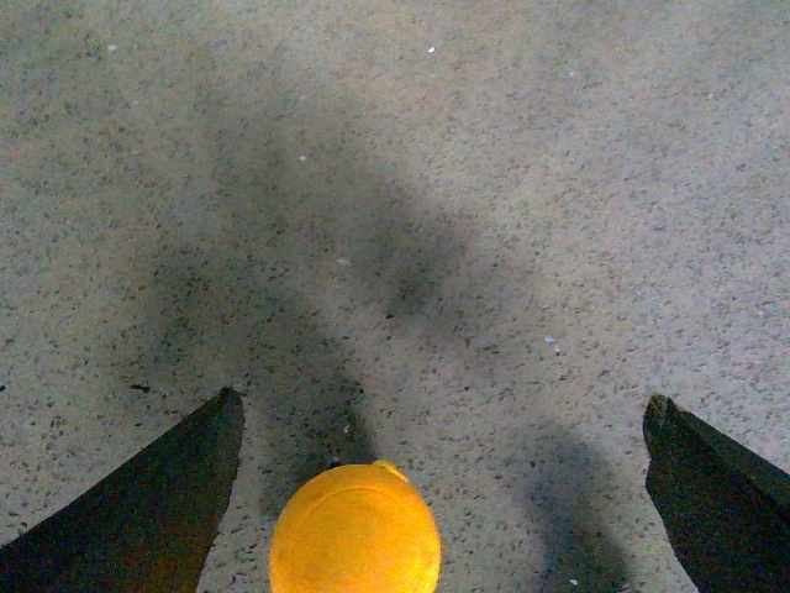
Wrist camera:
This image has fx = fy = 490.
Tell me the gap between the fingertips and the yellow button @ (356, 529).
about 3.0cm
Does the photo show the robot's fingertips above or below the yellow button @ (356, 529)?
above
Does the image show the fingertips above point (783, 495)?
yes
